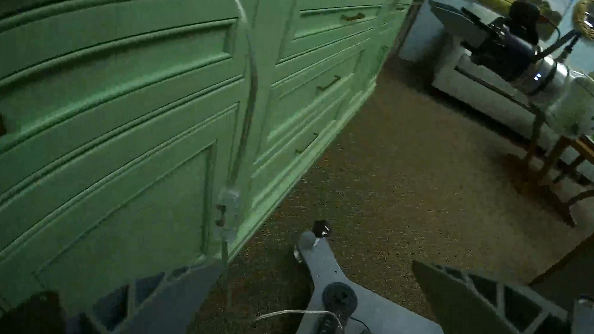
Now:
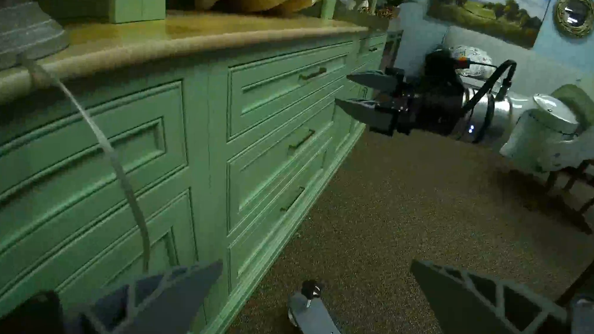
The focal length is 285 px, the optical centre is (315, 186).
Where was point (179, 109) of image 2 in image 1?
[251, 14]
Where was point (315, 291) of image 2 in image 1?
[324, 231]
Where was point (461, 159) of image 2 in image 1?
[462, 135]
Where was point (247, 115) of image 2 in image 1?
[297, 41]
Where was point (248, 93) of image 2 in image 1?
[303, 19]
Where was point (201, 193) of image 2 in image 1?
[246, 112]
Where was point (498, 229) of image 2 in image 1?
[489, 205]
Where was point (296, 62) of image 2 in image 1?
[345, 0]
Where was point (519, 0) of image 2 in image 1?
out of view
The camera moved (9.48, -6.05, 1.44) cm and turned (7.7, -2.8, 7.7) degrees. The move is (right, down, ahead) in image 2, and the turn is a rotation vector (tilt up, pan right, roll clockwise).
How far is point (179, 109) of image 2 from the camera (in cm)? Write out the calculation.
Same point in image 1: (251, 14)
Lens distortion: too large to triangulate
Depth ≈ 38.0 cm
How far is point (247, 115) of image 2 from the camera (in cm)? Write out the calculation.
Same point in image 1: (297, 41)
Lens distortion: small
Corrected for the turn = (297, 41) rotated by (-7.7, 2.8, -7.7) degrees = (296, 89)
Parallax in x = 296 − 247 = 49 px
Pixels from centre = 296 − 315 = -19 px
Depth = (focal length × move right − pixels from centre × move ahead) ÷ parallax = (285 × 9.48 − (-19) × 1.44) ÷ 49 = (2701.8 − (-27.36)) ÷ 49 = 2729.16 ÷ 49 = 55.7 cm
